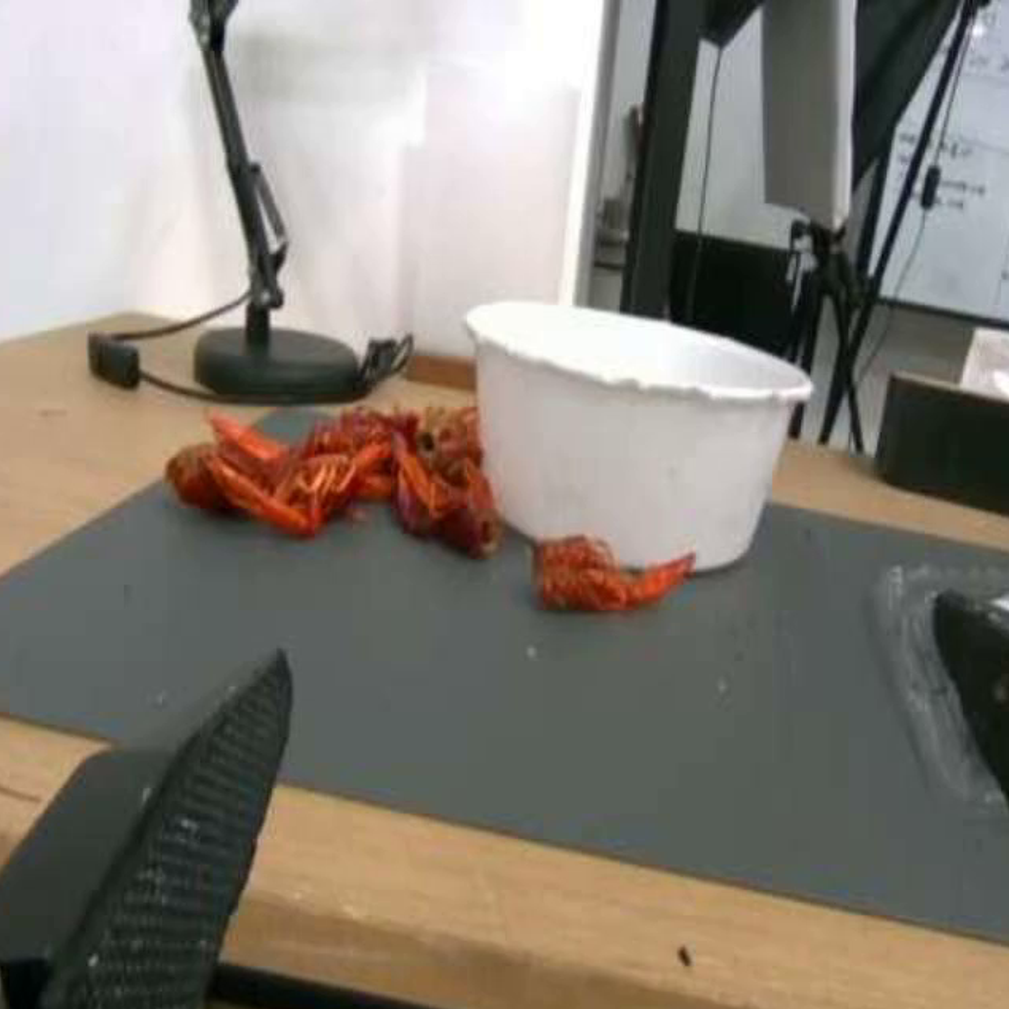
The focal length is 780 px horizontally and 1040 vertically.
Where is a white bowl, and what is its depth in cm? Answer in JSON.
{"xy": [634, 428], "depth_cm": 41.9}
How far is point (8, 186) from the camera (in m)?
0.84
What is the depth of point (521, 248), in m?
0.76
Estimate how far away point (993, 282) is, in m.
2.41
